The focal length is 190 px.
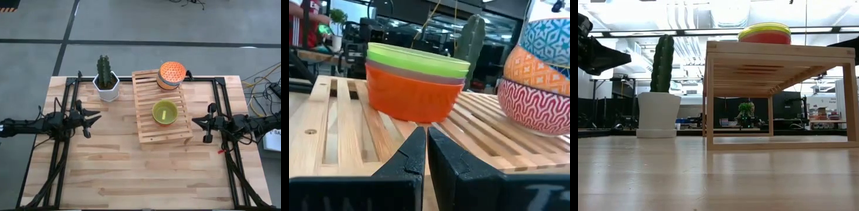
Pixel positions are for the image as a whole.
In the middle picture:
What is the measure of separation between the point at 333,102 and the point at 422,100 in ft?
0.357

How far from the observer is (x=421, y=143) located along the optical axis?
0.082 metres

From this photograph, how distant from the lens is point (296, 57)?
0.623 meters

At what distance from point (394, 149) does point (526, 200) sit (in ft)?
0.395

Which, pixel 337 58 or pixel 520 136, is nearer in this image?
pixel 520 136

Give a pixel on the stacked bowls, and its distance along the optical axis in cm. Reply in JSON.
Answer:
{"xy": [415, 82], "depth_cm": 17.6}

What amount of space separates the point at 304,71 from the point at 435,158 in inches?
28.71

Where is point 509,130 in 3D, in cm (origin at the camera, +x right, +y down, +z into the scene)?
(10.0, 3.1, 25.1)

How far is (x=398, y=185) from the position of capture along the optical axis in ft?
0.113

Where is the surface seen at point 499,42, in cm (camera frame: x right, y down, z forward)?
(190.9, -175.1, 544.9)

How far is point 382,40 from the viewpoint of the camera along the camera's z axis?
22.49 inches

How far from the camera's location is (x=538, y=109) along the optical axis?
0.235 m

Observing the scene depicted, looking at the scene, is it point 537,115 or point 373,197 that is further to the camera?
point 537,115

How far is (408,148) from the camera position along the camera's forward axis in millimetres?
77

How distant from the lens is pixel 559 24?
0.208 meters

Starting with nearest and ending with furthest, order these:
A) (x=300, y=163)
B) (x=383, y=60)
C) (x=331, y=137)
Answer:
(x=300, y=163)
(x=331, y=137)
(x=383, y=60)

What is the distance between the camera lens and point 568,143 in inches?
9.99

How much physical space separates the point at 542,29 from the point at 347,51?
45.3cm
